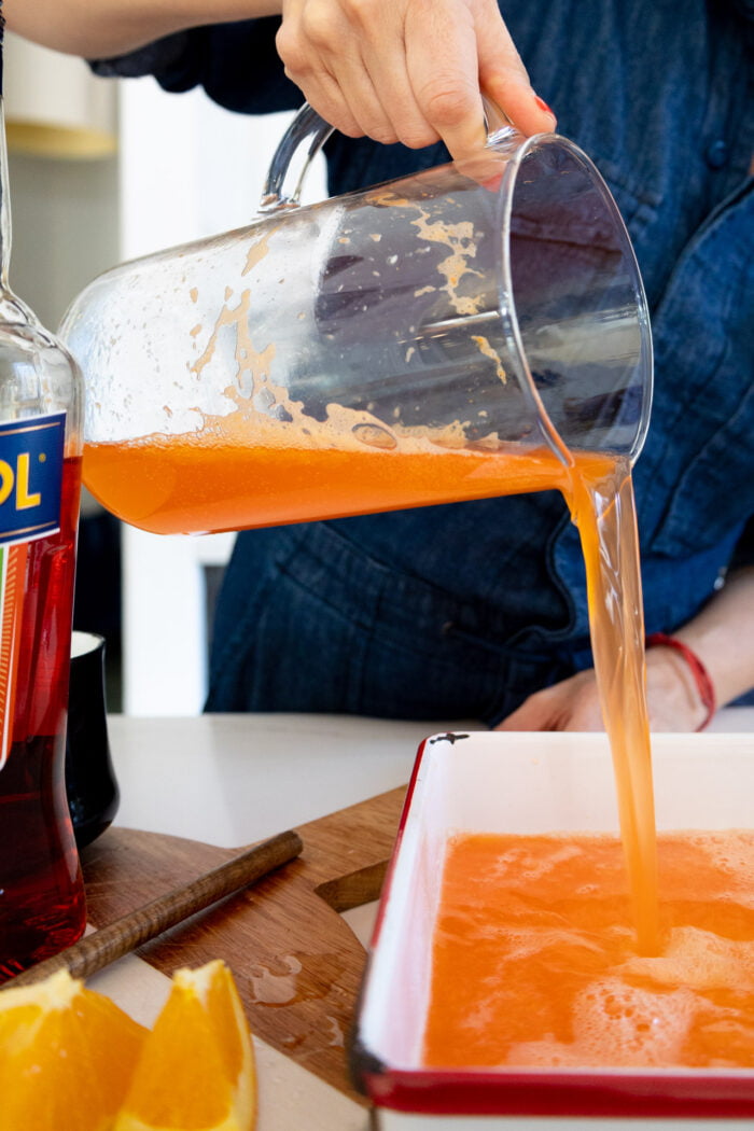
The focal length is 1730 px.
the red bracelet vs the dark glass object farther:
the red bracelet
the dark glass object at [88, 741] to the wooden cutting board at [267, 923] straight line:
4 inches
